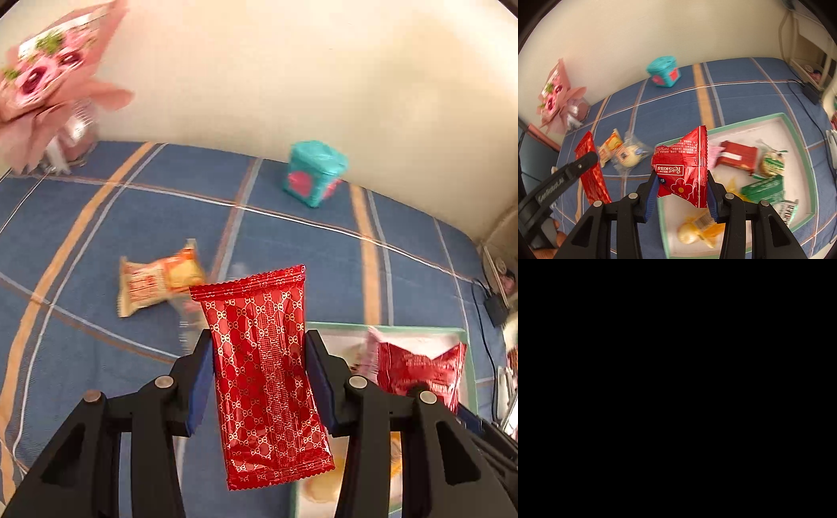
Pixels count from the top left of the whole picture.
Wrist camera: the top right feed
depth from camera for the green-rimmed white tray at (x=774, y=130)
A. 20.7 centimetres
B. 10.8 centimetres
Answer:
A
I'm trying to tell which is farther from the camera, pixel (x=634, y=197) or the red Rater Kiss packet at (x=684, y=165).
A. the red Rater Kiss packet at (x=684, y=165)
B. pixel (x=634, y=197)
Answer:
A
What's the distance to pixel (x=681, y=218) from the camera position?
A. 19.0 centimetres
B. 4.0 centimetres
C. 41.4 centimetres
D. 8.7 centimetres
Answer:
A
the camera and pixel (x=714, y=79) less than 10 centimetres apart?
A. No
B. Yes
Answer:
A
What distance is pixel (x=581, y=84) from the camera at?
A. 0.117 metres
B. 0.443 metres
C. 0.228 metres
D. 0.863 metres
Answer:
B
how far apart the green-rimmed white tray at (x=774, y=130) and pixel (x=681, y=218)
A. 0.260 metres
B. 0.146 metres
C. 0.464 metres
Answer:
A
